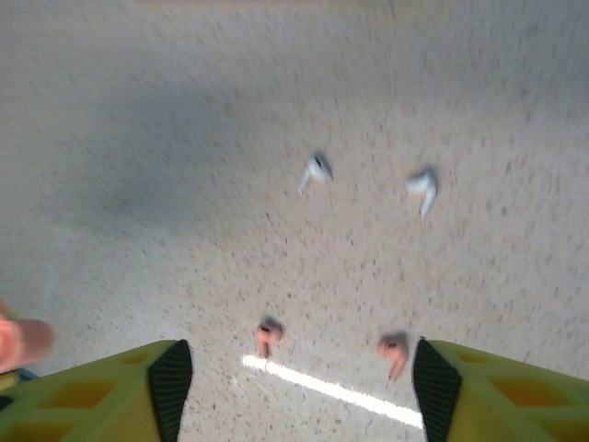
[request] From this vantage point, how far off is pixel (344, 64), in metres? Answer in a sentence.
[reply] Along the camera's viewing axis, pixel (344, 64) is 0.306 m out.
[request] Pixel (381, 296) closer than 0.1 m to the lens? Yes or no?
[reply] no
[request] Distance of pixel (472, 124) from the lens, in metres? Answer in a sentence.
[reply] Measured from the camera, pixel (472, 124) is 0.265 m away.
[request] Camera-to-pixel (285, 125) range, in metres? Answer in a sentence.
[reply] Measured from the camera, pixel (285, 125) is 0.326 m away.
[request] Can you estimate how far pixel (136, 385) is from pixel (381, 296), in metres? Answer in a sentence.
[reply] The vector from pixel (381, 296) to pixel (136, 385) has a length of 0.242 m.
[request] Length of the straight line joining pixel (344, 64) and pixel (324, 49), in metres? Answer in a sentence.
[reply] Measured in 3D, the distance from pixel (344, 64) to pixel (324, 49) is 0.025 m.
